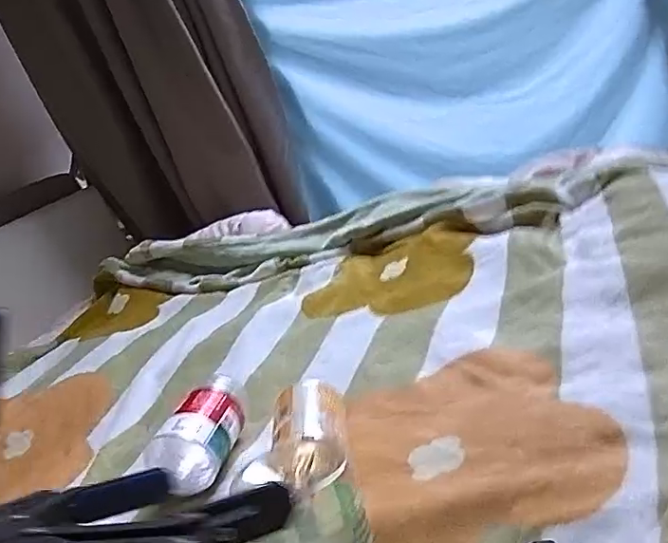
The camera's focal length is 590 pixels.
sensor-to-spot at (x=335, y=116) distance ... 1344 millimeters
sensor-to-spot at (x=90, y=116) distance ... 1357 millimeters
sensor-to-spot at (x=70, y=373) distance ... 766 millimeters
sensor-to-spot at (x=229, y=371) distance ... 680 millimeters
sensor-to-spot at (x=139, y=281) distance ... 1041 millimeters
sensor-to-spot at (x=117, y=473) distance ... 535 millimeters
